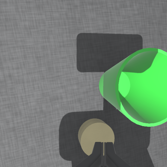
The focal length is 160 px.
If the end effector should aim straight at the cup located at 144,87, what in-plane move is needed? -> The sideways and vertical offset from the gripper's axis to the cup located at 144,87 is 5.5 cm right and 3.8 cm up.
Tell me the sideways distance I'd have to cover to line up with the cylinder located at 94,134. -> Centering the tool tip on the cylinder located at 94,134 calls for a sideways translation of 1.3 cm left.
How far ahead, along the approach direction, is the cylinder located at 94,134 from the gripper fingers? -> The approach depth from the fingertips to the cylinder located at 94,134 is about 5.6 cm.
